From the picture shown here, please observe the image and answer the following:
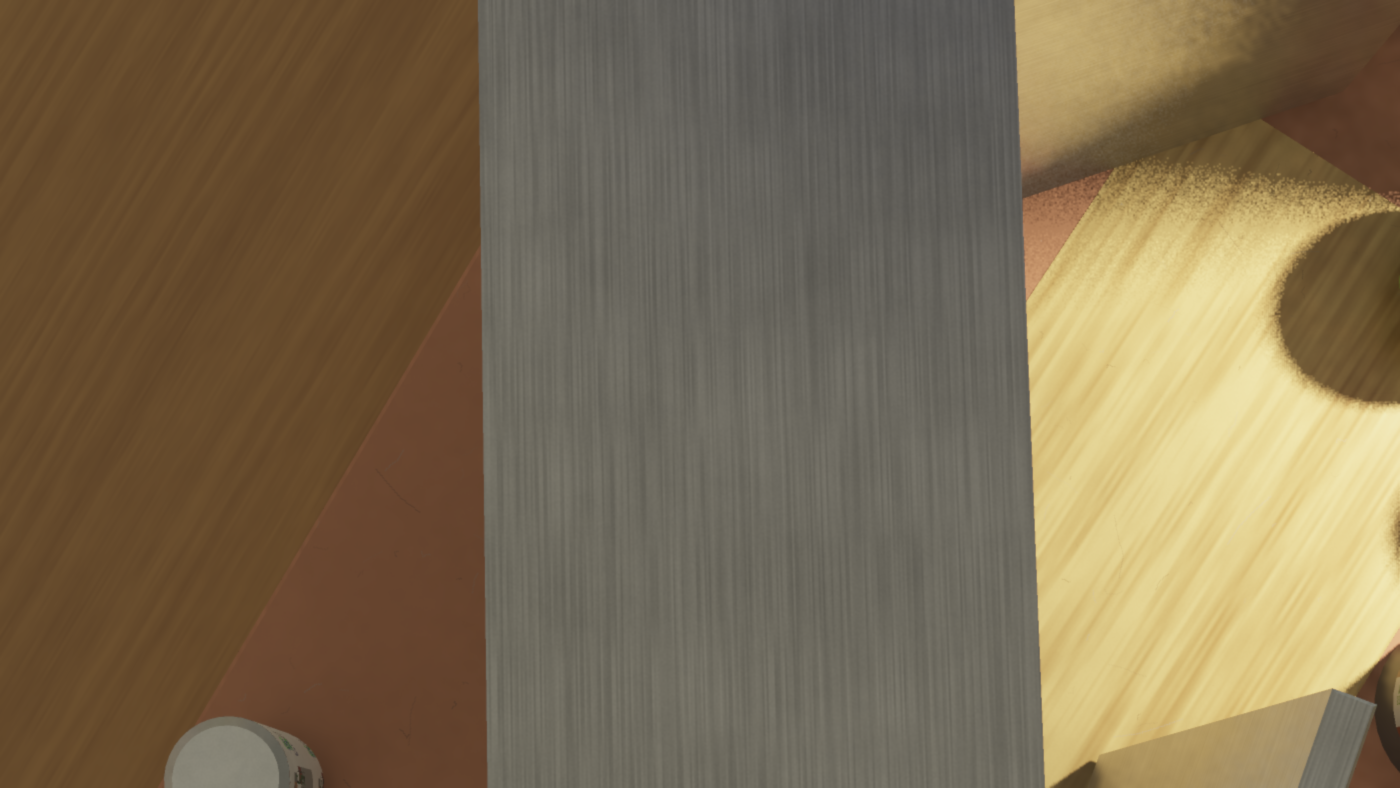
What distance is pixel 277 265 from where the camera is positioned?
2.126 meters

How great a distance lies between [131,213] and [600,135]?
124.0 cm

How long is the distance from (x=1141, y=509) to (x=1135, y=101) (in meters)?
0.218

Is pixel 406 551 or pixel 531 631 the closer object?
pixel 531 631

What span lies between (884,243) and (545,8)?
126 millimetres

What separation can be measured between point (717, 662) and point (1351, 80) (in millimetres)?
666

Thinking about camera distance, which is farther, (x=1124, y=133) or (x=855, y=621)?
(x=1124, y=133)

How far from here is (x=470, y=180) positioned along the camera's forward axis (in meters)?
2.136

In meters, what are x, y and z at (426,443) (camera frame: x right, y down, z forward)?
(-0.129, 0.023, 1.467)

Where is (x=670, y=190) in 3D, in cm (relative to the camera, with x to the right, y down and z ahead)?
(-0.9, -6.2, 94.3)

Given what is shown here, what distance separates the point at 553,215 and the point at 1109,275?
1.933 feet

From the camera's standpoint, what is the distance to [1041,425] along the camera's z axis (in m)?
1.469

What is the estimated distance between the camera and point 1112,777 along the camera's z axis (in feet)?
4.470

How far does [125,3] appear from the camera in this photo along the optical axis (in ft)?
7.067

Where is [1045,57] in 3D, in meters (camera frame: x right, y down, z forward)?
(0.133, -0.129, 1.197)

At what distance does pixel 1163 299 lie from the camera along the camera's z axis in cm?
147.9

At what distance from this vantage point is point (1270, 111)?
4.849 feet

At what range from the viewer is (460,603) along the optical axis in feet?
4.776

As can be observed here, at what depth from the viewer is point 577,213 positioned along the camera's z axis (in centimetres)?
94.2

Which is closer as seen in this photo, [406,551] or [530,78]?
[530,78]

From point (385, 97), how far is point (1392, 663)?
947 millimetres
